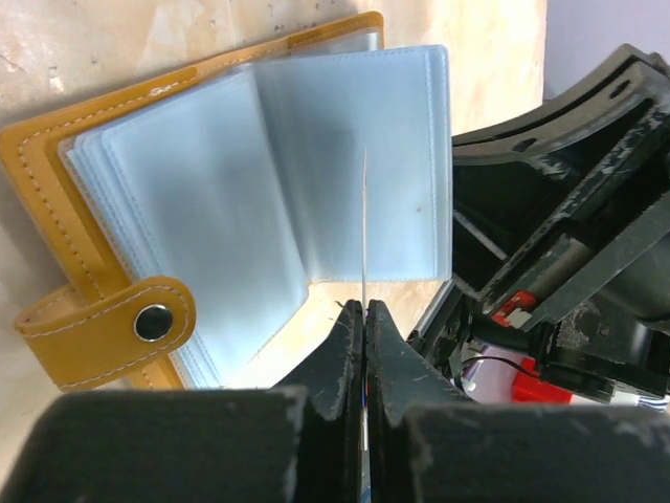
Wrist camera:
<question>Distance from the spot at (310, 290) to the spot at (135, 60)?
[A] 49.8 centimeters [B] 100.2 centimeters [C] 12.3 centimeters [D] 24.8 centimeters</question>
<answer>C</answer>
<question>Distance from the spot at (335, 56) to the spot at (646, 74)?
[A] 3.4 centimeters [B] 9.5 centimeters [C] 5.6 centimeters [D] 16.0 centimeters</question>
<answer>B</answer>
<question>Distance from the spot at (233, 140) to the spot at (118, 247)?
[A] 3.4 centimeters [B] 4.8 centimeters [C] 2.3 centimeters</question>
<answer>B</answer>
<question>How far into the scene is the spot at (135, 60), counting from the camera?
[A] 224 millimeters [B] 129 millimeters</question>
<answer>B</answer>
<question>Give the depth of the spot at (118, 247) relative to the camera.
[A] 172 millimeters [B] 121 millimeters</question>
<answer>B</answer>
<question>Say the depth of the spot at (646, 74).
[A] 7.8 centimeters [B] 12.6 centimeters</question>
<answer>B</answer>
